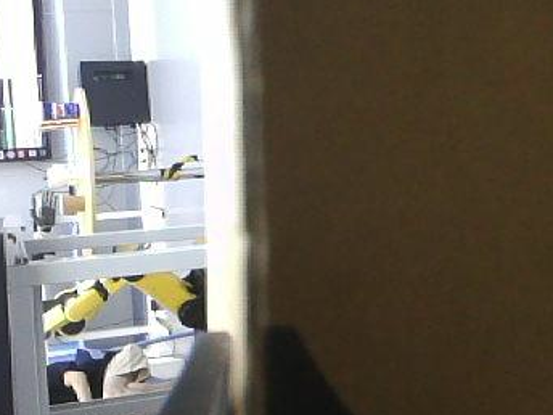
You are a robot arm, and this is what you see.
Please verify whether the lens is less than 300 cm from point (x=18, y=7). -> nope
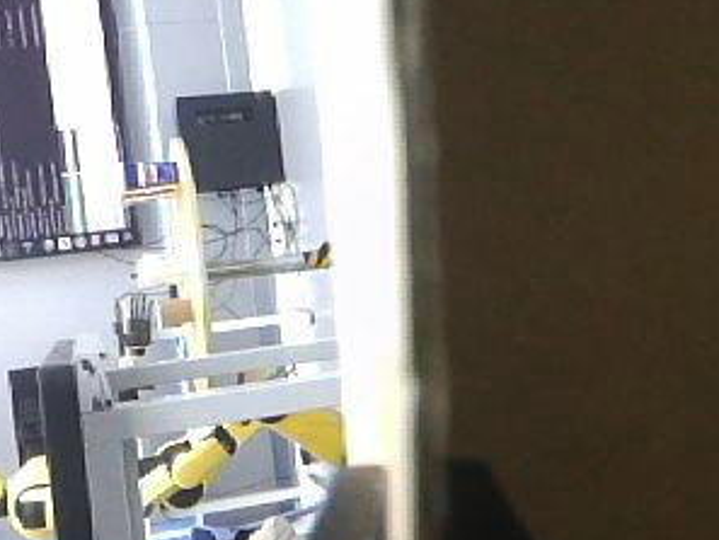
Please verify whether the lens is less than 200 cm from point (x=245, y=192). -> nope
